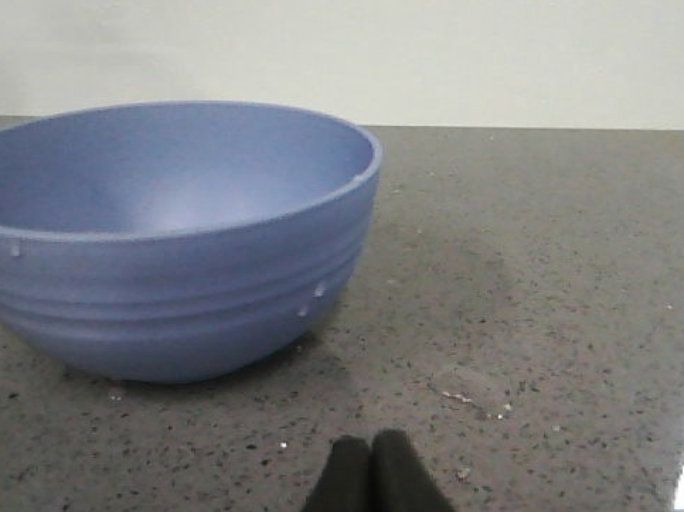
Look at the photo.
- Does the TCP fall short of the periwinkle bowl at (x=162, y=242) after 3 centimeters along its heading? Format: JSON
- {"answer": true}
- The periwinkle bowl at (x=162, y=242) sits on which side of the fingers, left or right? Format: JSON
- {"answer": "left"}
